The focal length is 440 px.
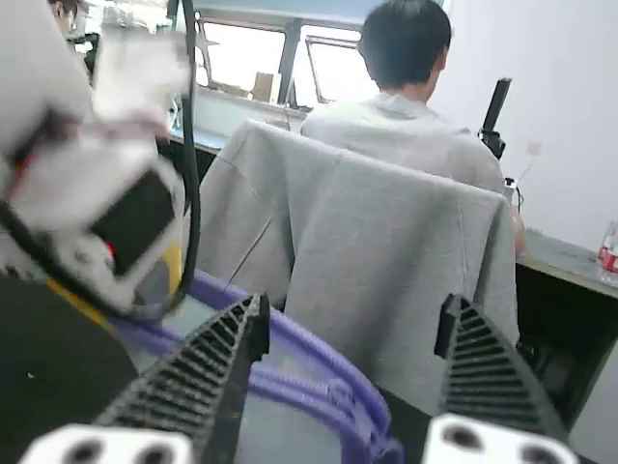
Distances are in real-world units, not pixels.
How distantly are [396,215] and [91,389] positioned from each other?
1.314 feet

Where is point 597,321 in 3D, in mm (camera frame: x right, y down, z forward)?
(819, 259, 1222)

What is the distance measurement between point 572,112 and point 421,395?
1.392 meters

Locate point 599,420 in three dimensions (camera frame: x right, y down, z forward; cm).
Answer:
(85.9, 55.6, 126.4)

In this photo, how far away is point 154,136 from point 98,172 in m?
0.021

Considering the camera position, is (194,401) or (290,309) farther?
(290,309)

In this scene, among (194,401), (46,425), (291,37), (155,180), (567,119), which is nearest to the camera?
(194,401)

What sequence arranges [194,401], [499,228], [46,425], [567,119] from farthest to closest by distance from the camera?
[567,119] → [499,228] → [46,425] → [194,401]

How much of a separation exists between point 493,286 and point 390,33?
1.479ft

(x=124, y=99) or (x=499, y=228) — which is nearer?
(x=124, y=99)

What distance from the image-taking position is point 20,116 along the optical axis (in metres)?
0.112

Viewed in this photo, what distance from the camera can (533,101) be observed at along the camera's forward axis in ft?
5.375

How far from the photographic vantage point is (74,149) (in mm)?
128

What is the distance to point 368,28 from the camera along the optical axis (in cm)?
76.7

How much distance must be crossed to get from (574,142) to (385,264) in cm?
132.6

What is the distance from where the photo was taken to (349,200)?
23.59 inches

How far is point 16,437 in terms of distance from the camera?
315mm

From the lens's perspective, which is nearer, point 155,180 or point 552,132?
point 155,180

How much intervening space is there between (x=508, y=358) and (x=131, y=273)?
0.382 ft

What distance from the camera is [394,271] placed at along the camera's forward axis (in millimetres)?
607

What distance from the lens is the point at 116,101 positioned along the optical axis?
144 millimetres

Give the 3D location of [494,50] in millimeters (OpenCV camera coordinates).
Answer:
(742, -687, 1703)

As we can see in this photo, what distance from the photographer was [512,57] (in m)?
1.668
